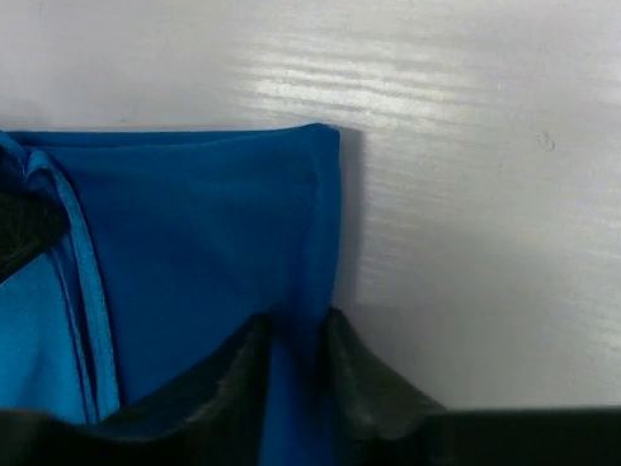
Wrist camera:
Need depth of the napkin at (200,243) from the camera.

0.154 m

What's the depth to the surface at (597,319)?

0.121 m

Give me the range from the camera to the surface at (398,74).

0.130 m

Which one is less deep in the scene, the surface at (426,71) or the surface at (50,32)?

the surface at (426,71)

